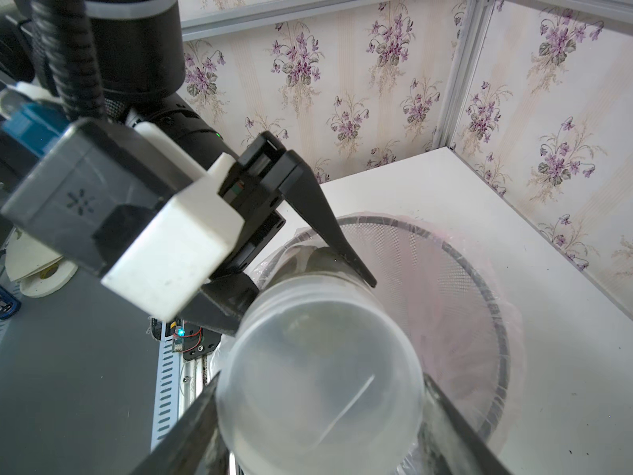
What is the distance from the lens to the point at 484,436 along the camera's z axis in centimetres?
18.1

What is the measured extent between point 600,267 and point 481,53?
1.738 feet

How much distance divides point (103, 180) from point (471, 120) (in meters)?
0.887

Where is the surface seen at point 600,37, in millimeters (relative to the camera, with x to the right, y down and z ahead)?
(490, -322, 442)

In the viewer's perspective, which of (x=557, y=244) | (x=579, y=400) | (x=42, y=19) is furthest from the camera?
(x=557, y=244)

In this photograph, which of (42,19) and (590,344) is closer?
(42,19)

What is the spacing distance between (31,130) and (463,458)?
0.434ft

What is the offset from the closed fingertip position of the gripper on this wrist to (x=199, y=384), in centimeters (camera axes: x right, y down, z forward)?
(-20.7, 19.0, 37.7)

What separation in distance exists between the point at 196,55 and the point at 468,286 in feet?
1.996

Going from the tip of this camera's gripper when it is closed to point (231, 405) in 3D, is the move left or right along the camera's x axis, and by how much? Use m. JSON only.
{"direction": "left", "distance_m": 0.028}

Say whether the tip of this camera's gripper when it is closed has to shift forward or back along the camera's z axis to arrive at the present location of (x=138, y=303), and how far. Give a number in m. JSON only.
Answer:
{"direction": "back", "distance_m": 0.021}

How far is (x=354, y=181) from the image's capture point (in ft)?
2.524

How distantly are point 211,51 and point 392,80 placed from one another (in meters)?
0.436

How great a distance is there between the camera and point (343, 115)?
71.2 cm

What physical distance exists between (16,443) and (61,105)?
2.153 ft

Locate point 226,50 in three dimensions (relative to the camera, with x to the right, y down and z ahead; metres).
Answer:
(-0.180, -0.354, 0.539)

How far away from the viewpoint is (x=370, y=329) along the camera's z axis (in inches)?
3.20

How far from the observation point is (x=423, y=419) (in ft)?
0.269

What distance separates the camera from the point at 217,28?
493 millimetres

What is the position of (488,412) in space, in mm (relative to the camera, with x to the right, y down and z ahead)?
(123, 116, 188)

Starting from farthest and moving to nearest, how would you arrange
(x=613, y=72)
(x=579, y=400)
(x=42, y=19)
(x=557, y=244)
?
1. (x=557, y=244)
2. (x=613, y=72)
3. (x=579, y=400)
4. (x=42, y=19)

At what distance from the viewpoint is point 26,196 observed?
6.3cm

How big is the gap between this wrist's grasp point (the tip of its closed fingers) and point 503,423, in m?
0.177

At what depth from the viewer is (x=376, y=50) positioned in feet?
2.045

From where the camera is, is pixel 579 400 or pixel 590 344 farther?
pixel 590 344

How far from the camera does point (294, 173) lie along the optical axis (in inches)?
5.55

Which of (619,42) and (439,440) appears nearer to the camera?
(439,440)
